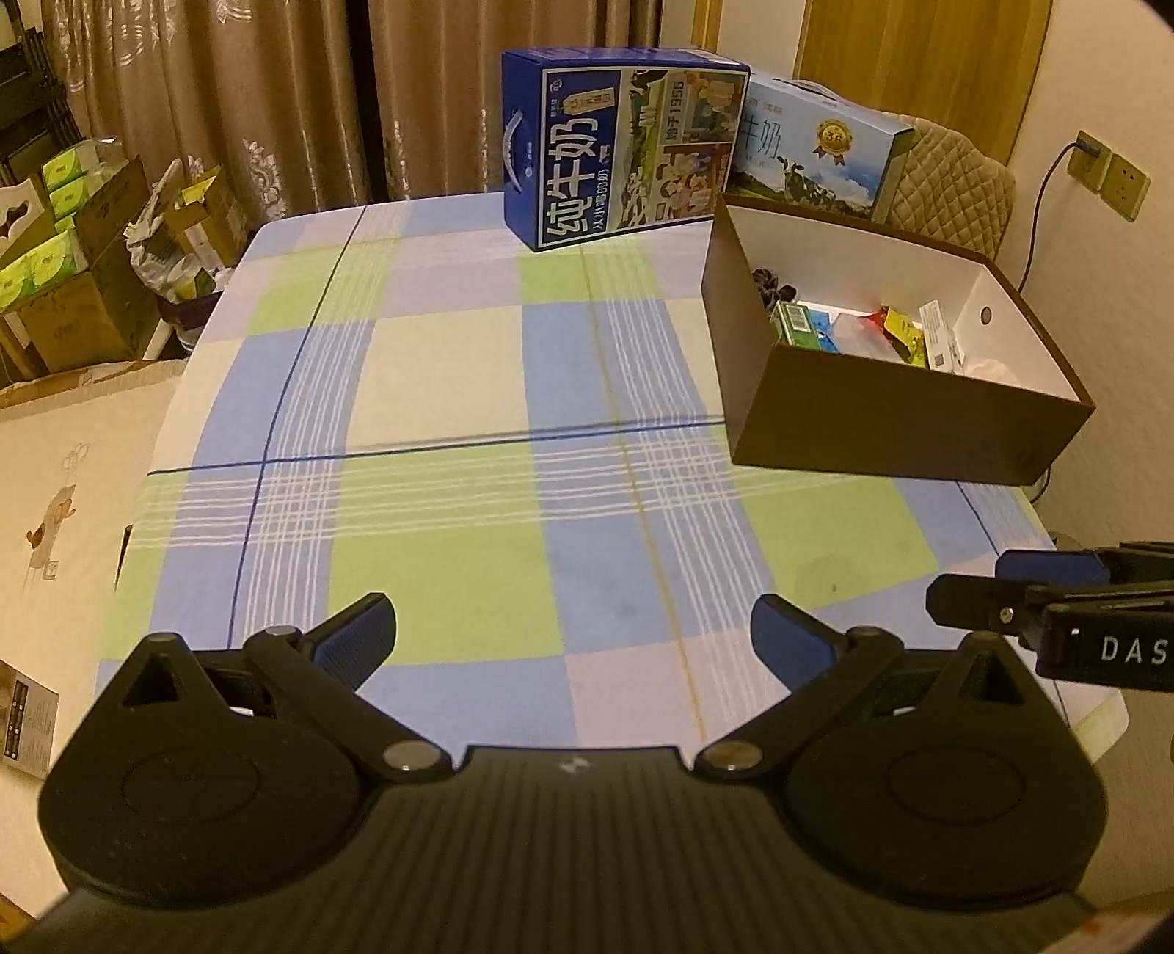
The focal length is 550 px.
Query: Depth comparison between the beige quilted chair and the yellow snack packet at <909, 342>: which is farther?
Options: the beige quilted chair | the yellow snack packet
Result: the beige quilted chair
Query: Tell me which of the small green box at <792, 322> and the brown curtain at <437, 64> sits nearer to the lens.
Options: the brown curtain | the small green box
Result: the small green box
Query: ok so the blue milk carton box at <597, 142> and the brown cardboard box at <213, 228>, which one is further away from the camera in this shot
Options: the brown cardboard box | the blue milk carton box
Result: the brown cardboard box
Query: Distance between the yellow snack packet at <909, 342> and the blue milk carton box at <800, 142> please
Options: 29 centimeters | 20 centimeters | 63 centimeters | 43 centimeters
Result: 29 centimeters
